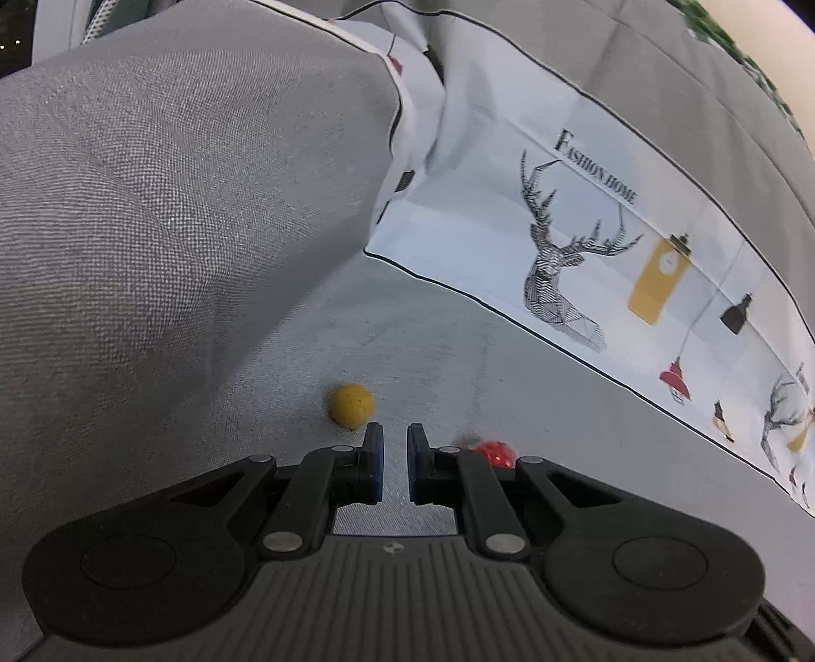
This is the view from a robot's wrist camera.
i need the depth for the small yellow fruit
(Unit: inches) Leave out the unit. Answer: 8.8
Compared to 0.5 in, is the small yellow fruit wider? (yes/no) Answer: Yes
